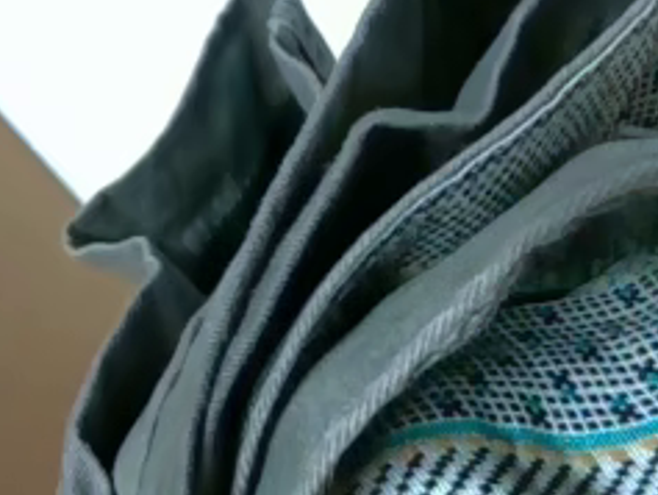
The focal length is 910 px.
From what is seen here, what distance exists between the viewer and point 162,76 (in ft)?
1.274

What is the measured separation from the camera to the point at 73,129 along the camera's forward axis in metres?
0.442

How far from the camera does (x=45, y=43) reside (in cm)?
39.8

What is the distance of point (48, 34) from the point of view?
393mm
